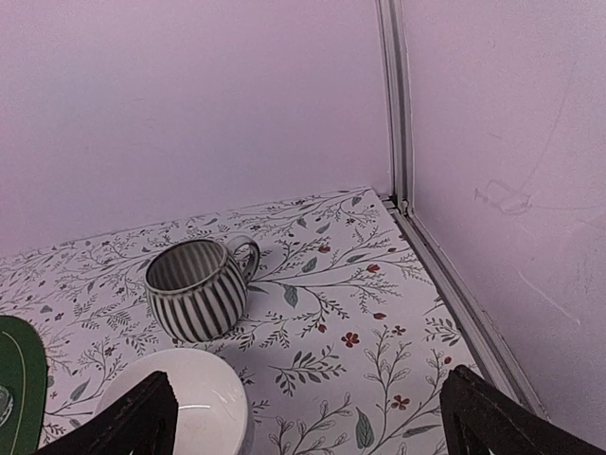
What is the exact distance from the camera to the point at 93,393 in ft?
0.81

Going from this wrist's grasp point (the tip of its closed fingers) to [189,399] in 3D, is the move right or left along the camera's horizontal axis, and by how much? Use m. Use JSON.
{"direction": "left", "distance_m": 0.084}

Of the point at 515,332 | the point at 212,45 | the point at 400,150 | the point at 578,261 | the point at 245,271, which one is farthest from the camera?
the point at 400,150

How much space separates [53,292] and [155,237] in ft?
0.67

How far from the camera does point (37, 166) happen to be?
1.540 feet

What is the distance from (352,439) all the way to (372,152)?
437mm

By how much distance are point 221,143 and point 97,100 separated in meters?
0.23

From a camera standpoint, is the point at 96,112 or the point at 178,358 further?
the point at 96,112

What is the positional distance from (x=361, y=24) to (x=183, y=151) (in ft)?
1.14

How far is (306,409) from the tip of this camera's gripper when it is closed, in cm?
16.0

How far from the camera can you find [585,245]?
0.535 feet

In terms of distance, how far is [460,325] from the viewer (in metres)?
0.28

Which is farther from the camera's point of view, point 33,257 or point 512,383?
point 33,257

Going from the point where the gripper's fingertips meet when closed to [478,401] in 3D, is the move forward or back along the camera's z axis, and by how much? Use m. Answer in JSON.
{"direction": "back", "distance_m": 0.021}

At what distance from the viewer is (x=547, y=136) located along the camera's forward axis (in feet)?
0.61

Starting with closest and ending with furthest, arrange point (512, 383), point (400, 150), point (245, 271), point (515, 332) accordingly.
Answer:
point (512, 383) → point (515, 332) → point (245, 271) → point (400, 150)

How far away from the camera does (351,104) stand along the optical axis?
482mm

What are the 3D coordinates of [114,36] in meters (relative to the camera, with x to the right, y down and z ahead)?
(-0.302, -0.300, 0.389)

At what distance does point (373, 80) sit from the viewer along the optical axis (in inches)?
18.32

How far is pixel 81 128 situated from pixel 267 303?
44.5cm

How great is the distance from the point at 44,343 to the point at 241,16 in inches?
20.93

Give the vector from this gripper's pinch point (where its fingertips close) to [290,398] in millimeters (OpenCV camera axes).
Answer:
(-13, 87, 142)

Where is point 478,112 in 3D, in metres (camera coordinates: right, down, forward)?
(0.174, -0.114, 0.278)

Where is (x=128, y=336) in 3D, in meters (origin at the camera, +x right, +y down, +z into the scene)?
(-0.201, 0.125, 0.316)

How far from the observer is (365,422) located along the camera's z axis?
20.7 cm

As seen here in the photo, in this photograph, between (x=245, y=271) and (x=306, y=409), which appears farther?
(x=245, y=271)

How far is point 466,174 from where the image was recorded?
0.33 meters
